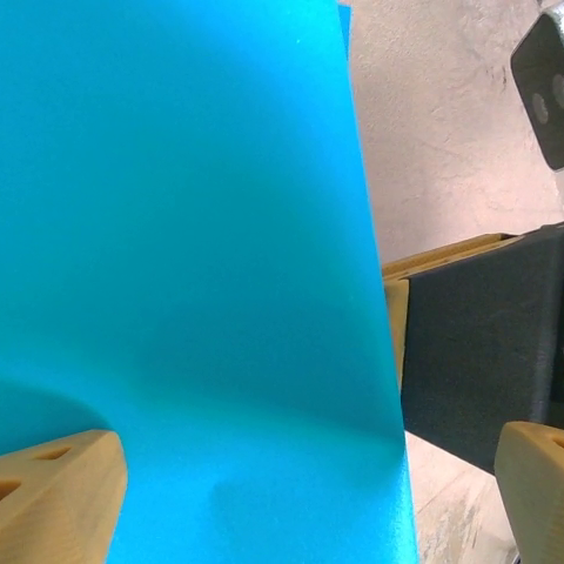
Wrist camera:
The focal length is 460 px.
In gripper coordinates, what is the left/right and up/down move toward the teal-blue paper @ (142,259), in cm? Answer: The gripper should go 3.3 cm left and 3.5 cm up.
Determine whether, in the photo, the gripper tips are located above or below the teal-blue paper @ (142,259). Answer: In the photo, the gripper tips are below the teal-blue paper @ (142,259).
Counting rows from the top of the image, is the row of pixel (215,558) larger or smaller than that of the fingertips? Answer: The row number is larger for pixel (215,558).
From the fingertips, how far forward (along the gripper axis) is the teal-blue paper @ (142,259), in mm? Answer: Roughly 14 mm.
